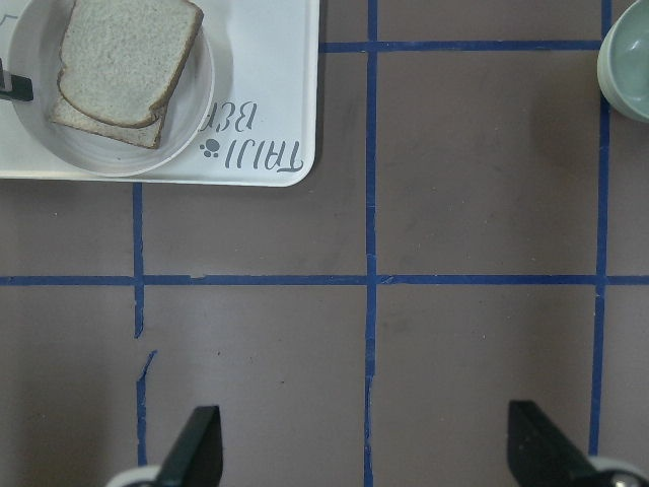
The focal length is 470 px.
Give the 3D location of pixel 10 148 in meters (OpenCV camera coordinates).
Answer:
(-0.332, -0.100, 0.493)

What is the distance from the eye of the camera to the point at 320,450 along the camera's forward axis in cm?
50.6

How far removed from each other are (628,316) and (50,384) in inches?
24.25

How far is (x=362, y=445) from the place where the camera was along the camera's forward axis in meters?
0.505

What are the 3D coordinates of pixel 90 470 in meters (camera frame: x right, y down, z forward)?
(-0.255, 0.246, 0.508)

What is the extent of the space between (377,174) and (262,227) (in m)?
0.133

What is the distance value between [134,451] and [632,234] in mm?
572

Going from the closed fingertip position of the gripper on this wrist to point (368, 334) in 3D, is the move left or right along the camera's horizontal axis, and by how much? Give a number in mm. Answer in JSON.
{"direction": "right", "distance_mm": 33}

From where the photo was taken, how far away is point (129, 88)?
0.445 metres

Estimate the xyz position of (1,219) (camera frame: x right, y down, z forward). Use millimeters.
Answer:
(-345, -25, 498)

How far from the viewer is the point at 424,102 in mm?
483

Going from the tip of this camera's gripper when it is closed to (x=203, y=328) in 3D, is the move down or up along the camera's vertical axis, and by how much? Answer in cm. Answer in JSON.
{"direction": "down", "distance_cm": 3.2}

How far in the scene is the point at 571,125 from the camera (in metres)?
0.481

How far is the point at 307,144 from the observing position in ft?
1.587

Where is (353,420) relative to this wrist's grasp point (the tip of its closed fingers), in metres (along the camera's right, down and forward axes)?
(0.017, 0.131, 0.343)

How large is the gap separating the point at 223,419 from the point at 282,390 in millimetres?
71

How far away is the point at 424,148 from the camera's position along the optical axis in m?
0.485

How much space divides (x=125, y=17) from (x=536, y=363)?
53.1 cm

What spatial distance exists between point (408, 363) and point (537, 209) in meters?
0.209

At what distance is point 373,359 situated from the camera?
0.499 metres

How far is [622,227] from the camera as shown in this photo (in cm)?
48.6

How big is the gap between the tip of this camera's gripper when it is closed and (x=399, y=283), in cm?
34.0
